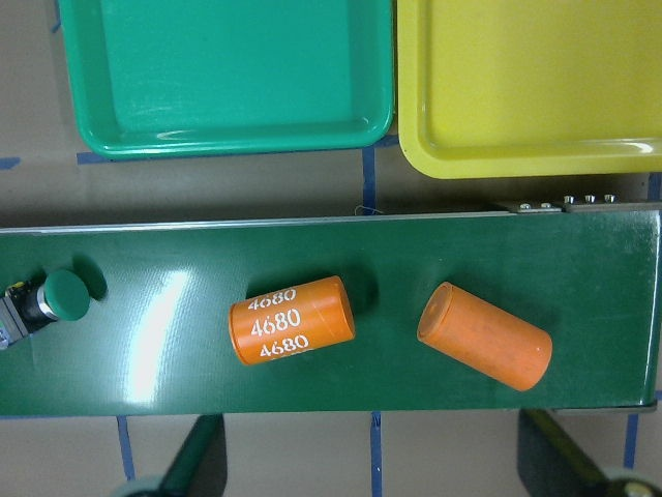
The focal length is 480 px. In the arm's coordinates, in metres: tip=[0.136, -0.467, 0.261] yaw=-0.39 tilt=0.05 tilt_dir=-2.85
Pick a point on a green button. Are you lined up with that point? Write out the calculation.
Green button: at (65, 290)
Spot straight below the gripper: (361, 287)
Gap right in the image ≈ -0.215 m
Gap up in the image ≈ 0.003 m
Image right, in the arm's axes = (cos(yaw), sin(yaw)) = (cos(-0.39), sin(-0.39)) = (0.925, -0.380)
Image up, in the arm's axes = (-sin(yaw), cos(yaw)) = (0.380, 0.925)
Move = gap right × image right + gap up × image up = -0.215 × (0.925, -0.380) + 0.003 × (0.380, 0.925) = (-0.198, 0.084) m
New position = tip + move = (0.136, -0.467) + (-0.198, 0.084) = (-0.062, -0.383) m
Distance to move = √((-0.198)² + 0.084²) = 0.215 m
Lined up (within 0.02 m)? 0.215 ≥ 0.02, so no
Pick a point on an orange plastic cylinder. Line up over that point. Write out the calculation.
Orange plastic cylinder: at (474, 331)
Spot straight below the gripper: (361, 287)
Gap right in the image ≈ 0.074 m
Gap up in the image ≈ -0.023 m
Image right, in the arm's axes = (cos(yaw), sin(yaw)) = (cos(-0.39), sin(-0.39)) = (0.925, -0.380)
Image up, in the arm's axes = (-sin(yaw), cos(yaw)) = (0.380, 0.925)
Move = gap right × image right + gap up × image up = 0.074 × (0.925, -0.380) + (-0.023) × (0.380, 0.925) = (0.060, -0.049) m
New position = tip + move = (0.136, -0.467) + (0.060, -0.049) = (0.196, -0.516) m
Distance to move = √(0.060² + (-0.049)²) = 0.077 m
Lined up already (within 0.02 m)? 0.077 ≥ 0.02, so no
